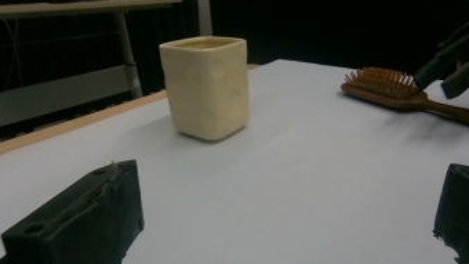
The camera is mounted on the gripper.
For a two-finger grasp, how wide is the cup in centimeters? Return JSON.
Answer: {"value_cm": 9.6}
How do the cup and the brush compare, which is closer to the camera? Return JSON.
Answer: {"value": "cup"}
